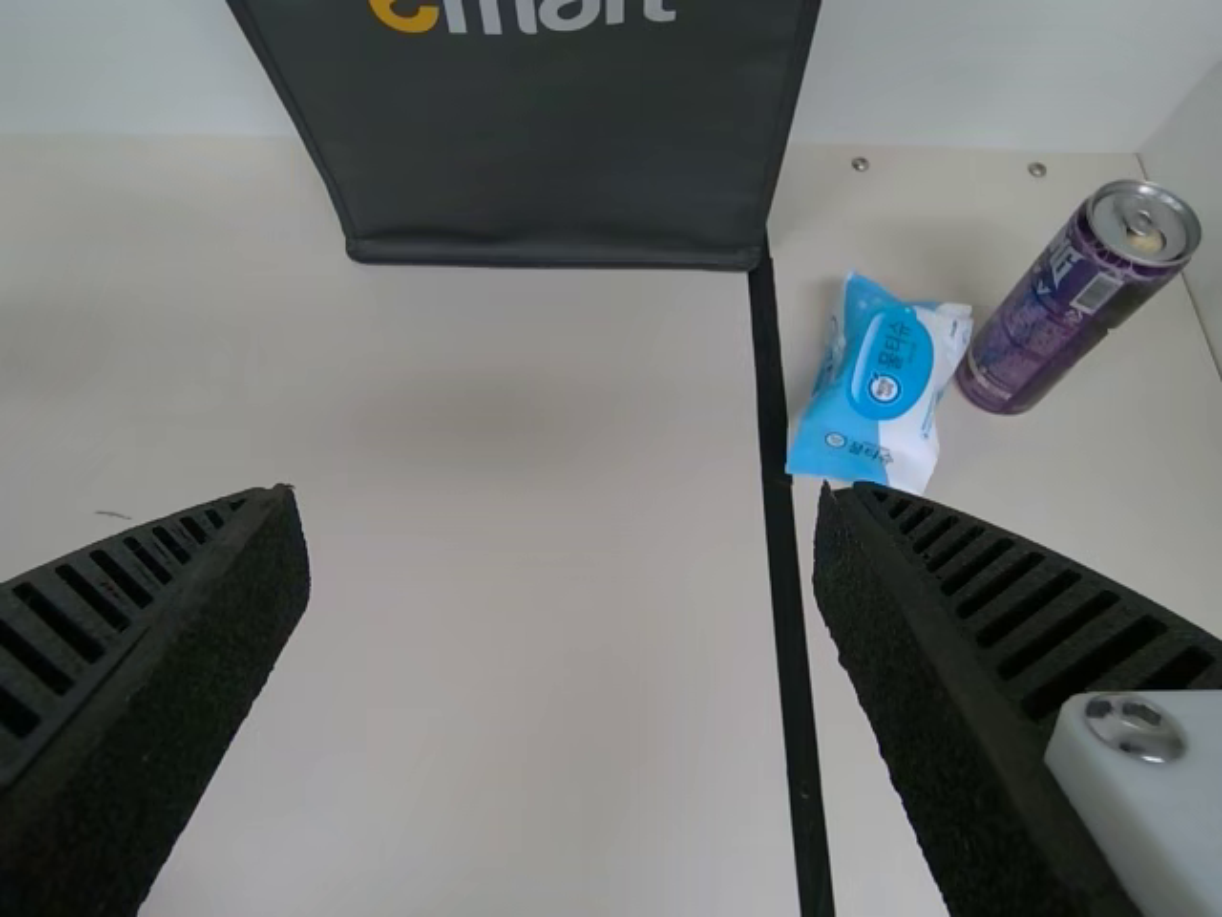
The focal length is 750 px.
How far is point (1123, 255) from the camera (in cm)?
36.0
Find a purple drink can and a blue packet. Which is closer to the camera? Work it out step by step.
Purple drink can: pixel (1121, 247), depth ≈ 36.2 cm
Blue packet: pixel (892, 354), depth ≈ 44.5 cm
Comparison: 36.2 < 44.5
Closer: purple drink can
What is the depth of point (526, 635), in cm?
42.6
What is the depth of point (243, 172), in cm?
57.2
